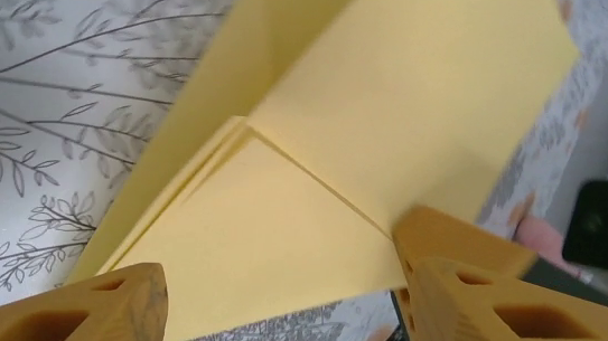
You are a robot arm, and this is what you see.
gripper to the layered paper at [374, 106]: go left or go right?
right
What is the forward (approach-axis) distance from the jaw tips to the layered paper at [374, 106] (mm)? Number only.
53
